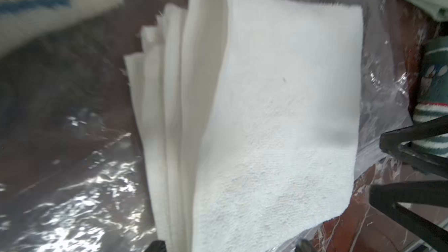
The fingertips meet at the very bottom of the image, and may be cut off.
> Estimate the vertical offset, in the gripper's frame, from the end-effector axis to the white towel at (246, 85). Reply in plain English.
In gripper coordinates, the vertical correction needed to align with the white towel at (246, 85) is 4.4 cm up.
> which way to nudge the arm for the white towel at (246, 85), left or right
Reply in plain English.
The white towel at (246, 85) lies to the gripper's right.
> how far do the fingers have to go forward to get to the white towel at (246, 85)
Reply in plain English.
Along the gripper's pointing direction, the white towel at (246, 85) lies ahead of the fingertips by 7.4 cm.
